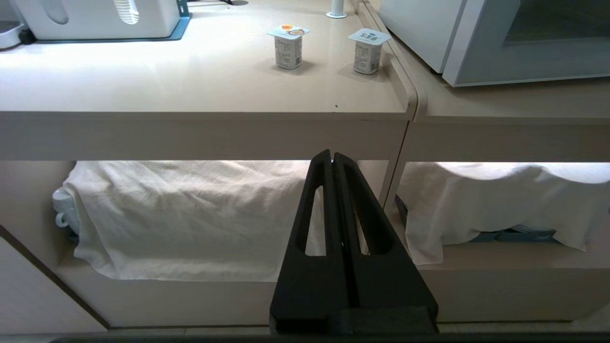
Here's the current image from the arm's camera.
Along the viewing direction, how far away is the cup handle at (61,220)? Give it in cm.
The depth is 76.1 cm.
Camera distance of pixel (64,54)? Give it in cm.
I'd estimate 61.0 cm.
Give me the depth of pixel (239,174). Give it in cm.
Its depth is about 81.0 cm.
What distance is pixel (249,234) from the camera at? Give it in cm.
I'd say 80.3 cm.
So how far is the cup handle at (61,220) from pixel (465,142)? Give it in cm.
Best guess: 92.1 cm.
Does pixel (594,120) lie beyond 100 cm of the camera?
No.
